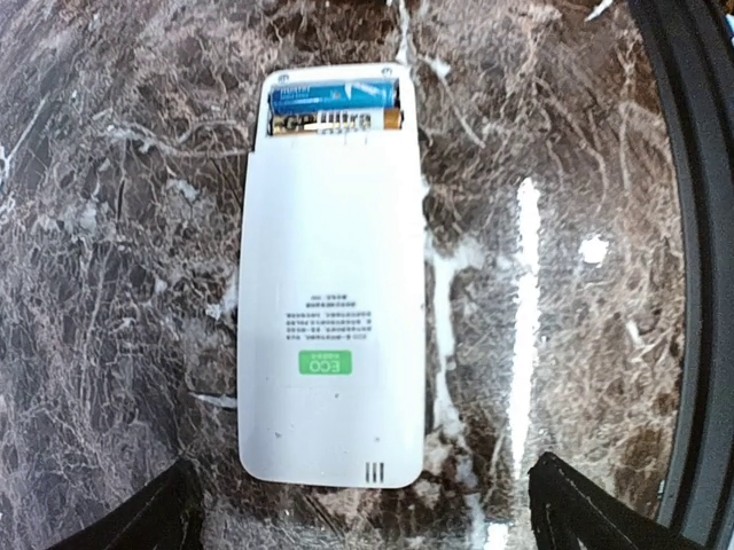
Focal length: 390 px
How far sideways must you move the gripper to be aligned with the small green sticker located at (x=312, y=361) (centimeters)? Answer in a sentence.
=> The TCP must translate sideways to align with the small green sticker located at (x=312, y=361), by 1.5 cm left.
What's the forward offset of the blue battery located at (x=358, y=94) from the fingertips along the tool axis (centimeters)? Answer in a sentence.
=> The gripper's remaining advance to be level with the blue battery located at (x=358, y=94) is 7.3 cm.
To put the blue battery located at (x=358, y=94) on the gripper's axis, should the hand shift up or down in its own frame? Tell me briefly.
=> Move the gripper up.
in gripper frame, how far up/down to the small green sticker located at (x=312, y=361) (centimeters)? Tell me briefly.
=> Move 2.2 cm up.
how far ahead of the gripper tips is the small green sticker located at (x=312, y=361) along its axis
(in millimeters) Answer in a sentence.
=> Counting only the direction the gripper points, the small green sticker located at (x=312, y=361) is ahead of the jaw tips by 26 mm.
